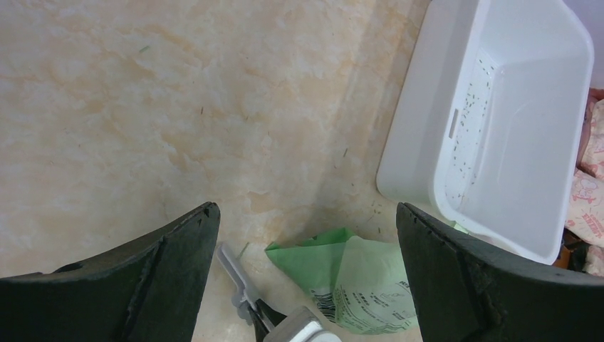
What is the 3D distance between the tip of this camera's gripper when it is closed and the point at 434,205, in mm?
249

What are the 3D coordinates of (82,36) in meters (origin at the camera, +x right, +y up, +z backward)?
(-0.230, 0.138, -0.312)

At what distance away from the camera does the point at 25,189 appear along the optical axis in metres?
0.291

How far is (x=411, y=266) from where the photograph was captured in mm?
128

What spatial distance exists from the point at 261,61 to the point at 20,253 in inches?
12.92

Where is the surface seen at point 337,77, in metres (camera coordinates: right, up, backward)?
(0.046, 0.140, -0.461)

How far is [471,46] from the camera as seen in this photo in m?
0.380

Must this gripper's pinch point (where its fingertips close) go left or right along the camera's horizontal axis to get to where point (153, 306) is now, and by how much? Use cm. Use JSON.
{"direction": "left", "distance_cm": 4.4}

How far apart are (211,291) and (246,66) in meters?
0.284

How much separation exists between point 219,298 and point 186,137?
0.199 metres

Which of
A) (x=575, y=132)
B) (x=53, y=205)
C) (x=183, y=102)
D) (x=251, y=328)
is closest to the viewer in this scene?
(x=53, y=205)

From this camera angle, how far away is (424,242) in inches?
4.48

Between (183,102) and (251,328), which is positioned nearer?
(183,102)

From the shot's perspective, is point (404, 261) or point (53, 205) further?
point (53, 205)

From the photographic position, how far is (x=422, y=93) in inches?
17.68

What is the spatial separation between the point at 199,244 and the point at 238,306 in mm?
289

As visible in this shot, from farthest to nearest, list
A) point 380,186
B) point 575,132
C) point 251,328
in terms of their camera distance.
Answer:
point 575,132, point 380,186, point 251,328

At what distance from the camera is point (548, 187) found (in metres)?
0.517

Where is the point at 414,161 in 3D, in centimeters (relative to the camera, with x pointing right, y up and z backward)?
(14.3, 1.3, -40.8)

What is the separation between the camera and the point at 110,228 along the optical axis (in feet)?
1.061

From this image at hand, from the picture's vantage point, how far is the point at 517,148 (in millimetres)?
582

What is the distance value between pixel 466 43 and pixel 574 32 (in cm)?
31.0

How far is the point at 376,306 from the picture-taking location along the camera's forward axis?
0.333 meters

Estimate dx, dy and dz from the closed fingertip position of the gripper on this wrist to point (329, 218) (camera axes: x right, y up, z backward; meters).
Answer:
(0.033, -0.050, -0.304)

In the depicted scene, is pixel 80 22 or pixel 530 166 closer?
pixel 80 22

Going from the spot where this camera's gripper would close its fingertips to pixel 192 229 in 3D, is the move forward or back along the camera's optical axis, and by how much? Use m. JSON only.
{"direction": "back", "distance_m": 0.034}

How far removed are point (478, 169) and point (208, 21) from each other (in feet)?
1.829
